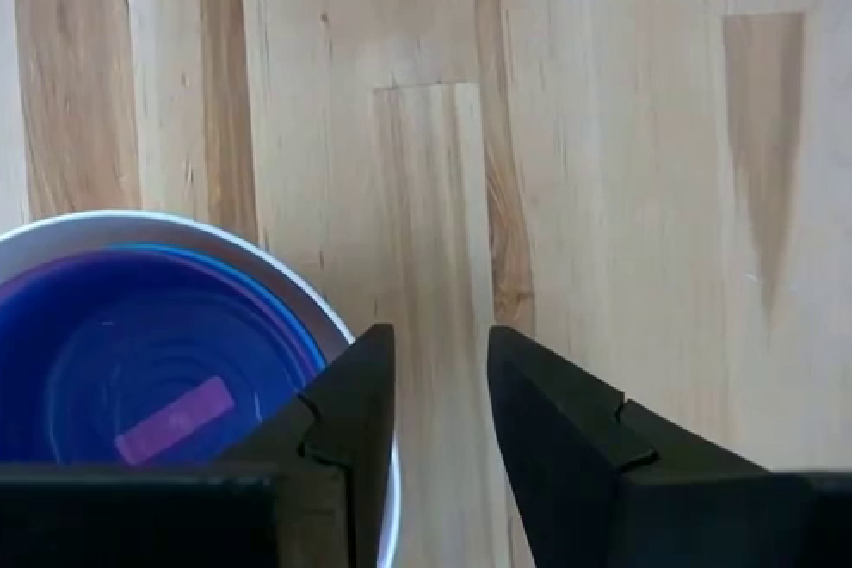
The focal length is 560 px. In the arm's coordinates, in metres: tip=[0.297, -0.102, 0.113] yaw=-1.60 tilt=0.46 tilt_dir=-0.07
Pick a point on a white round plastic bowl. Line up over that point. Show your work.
White round plastic bowl: at (55, 238)
Where the gripper would land: (414, 344)
Gap right in the picture ≈ -0.106 m
Gap up in the picture ≈ 0.033 m
Picture right, in the arm's axes = (cos(yaw), sin(yaw)) = (cos(-1.60), sin(-1.60)) = (-0.029, -1.000)
Picture up, in the arm's axes = (-sin(yaw), cos(yaw)) = (1.000, -0.029)
Move = gap right · picture right + gap up · picture up = -0.106 · (-0.029, -1.000) + 0.033 · (1.000, -0.029) = (0.036, 0.105) m
Goal = tip + move = (0.297, -0.102) + (0.036, 0.105) = (0.333, 0.003) m
Length of the move = √(0.036² + 0.105²) = 0.111 m
Already lined up (within 0.02 m)? 0.111 ≥ 0.02, so no
